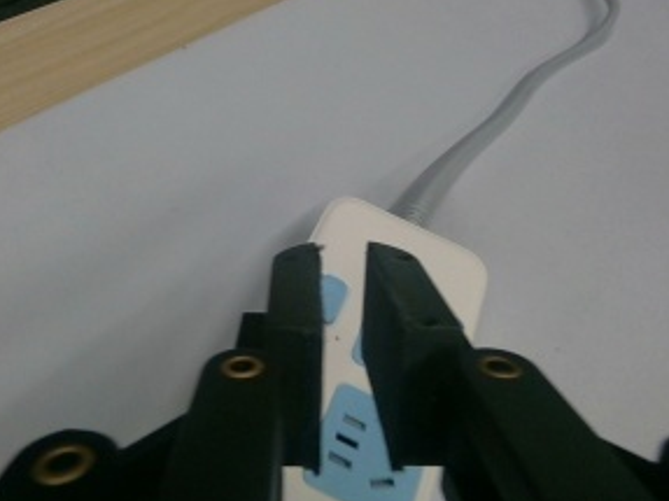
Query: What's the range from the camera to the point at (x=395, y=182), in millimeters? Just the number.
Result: 259
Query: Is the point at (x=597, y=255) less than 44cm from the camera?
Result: yep
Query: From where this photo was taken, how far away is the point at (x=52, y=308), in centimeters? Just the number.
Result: 18.6
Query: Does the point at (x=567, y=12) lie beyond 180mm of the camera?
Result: yep
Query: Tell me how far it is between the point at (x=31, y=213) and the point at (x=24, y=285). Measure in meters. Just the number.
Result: 0.034
